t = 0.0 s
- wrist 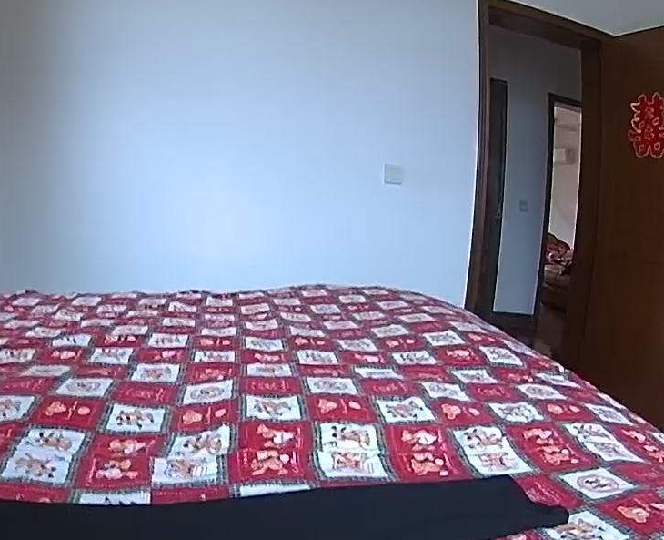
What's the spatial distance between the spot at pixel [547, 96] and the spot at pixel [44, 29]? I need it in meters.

About 3.85 m

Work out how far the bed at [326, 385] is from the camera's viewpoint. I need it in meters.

About 0.86 m

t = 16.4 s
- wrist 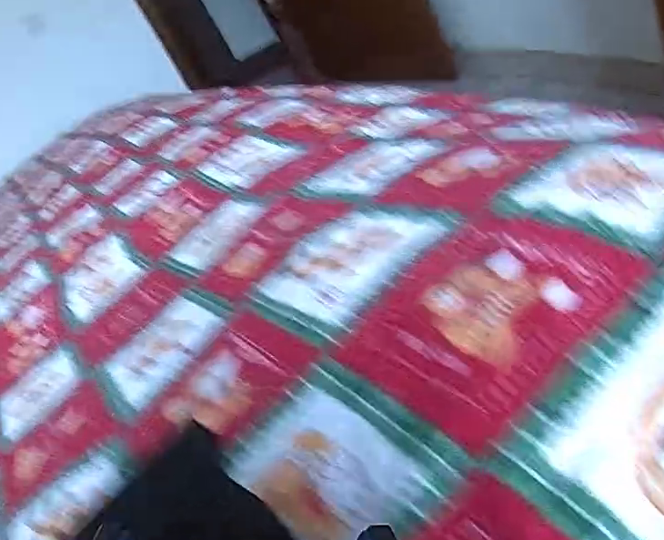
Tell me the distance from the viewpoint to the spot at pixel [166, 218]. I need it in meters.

About 0.55 m

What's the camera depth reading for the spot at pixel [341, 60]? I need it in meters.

About 2.90 m

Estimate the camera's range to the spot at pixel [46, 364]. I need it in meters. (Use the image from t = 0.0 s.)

About 0.89 m

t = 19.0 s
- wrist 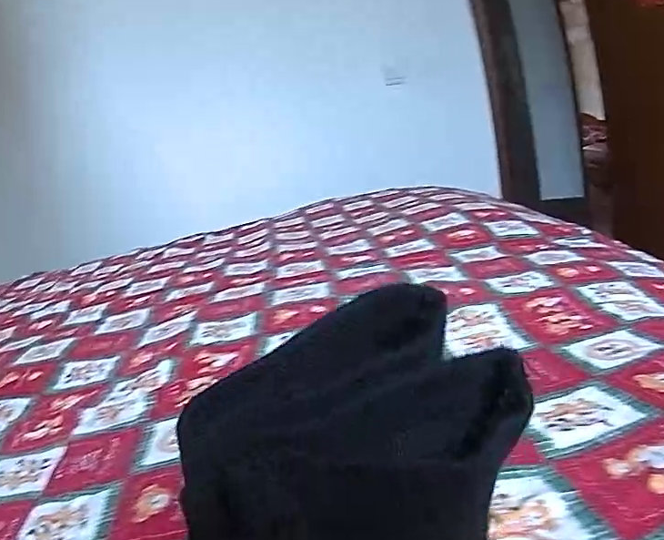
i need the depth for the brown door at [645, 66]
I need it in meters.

About 2.33 m

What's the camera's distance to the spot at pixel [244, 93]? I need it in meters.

About 2.39 m

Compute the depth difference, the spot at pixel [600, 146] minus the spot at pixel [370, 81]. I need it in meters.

About 1.63 m

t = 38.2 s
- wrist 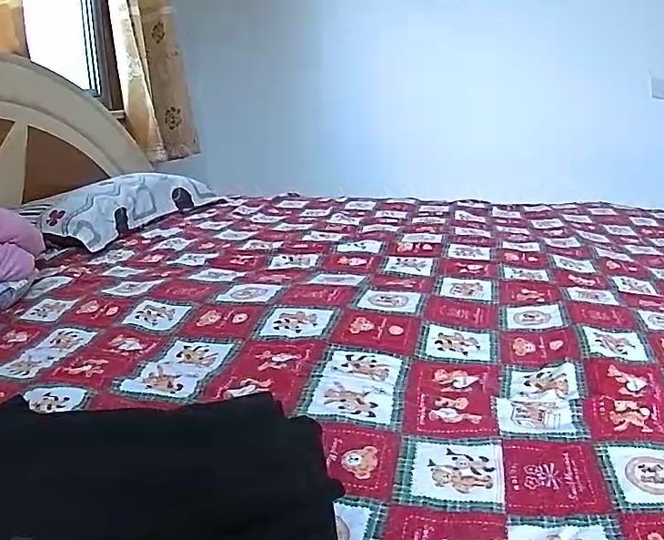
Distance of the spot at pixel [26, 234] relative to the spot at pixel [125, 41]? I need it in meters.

About 1.22 m

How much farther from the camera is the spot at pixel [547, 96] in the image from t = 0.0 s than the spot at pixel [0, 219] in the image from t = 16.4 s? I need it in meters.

3.41 m

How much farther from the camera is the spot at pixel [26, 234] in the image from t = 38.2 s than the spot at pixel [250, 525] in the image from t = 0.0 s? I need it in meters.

0.38 m

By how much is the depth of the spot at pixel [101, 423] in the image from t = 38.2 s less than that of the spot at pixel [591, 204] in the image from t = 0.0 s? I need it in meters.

2.63 m

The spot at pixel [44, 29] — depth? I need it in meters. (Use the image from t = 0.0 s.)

About 2.22 m

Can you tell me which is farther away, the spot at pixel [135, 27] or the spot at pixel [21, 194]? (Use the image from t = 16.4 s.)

The spot at pixel [135, 27]

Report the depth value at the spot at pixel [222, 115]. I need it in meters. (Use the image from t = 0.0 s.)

About 2.48 m

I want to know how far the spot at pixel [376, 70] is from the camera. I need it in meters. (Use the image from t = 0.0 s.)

About 2.60 m

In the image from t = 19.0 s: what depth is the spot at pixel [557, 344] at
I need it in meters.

About 0.51 m

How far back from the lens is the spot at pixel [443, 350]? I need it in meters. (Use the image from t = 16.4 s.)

About 0.19 m

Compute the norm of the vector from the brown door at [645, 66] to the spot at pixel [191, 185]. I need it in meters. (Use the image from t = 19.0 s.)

About 2.28 m

